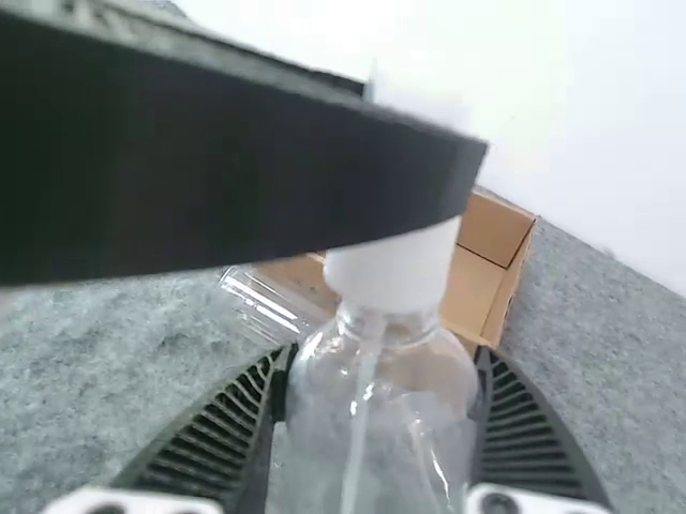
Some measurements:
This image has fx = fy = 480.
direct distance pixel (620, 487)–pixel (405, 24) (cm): 44.7
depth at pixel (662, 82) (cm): 39.8
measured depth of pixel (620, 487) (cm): 29.1
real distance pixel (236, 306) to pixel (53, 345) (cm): 10.4
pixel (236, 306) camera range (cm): 32.1
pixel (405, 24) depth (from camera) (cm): 50.1
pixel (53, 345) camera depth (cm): 27.1
